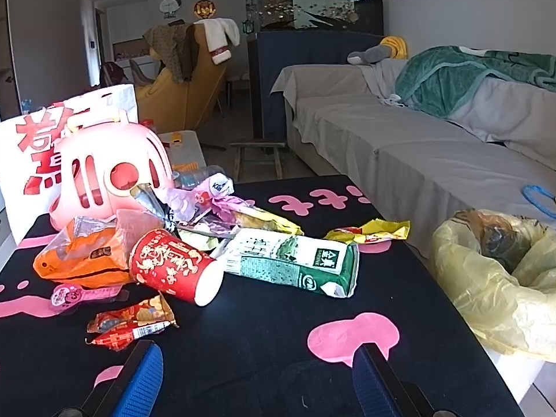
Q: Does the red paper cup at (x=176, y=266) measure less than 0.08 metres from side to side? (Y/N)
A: Y
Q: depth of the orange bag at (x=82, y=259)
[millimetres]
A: The camera is 381 millimetres from the orange bag at (x=82, y=259).
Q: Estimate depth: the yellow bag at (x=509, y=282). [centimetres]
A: It's 33 centimetres away.
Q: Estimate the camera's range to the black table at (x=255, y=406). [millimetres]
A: Around 270 millimetres.
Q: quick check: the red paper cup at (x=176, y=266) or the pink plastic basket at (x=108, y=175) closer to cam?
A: The red paper cup is nearer the lens.
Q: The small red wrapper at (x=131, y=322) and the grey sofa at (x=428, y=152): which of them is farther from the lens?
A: That would be the grey sofa.
